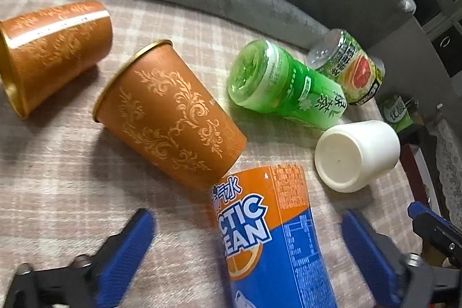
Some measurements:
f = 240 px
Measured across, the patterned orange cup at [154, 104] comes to 5.6 cm.
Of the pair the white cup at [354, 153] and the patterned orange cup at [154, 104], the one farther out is the white cup.
